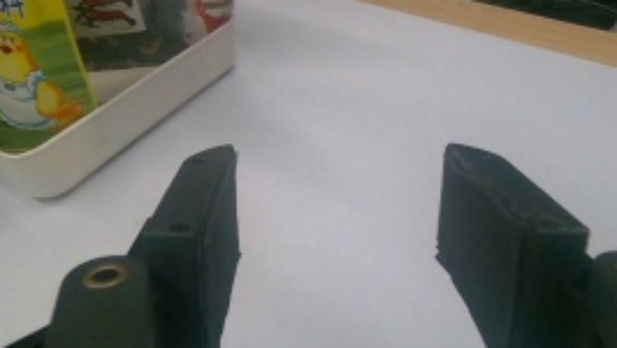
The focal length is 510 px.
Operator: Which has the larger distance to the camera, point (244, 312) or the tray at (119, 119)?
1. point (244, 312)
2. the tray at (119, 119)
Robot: 2.
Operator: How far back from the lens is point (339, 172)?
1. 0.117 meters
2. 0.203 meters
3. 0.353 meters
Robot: 3.
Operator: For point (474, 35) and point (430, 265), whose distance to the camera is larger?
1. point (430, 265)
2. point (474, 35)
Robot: 2.
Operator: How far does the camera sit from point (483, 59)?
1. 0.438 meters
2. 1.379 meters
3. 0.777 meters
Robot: 1.
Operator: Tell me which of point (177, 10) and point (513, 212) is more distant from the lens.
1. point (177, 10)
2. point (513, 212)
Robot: 1.
